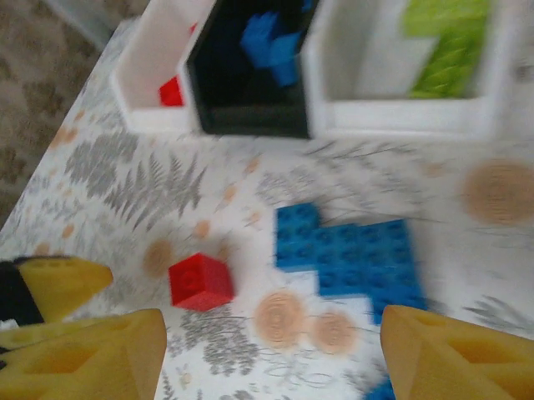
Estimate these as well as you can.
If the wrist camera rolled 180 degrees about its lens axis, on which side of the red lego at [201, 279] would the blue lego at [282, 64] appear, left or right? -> Left.
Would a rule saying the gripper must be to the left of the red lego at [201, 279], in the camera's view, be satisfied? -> No.
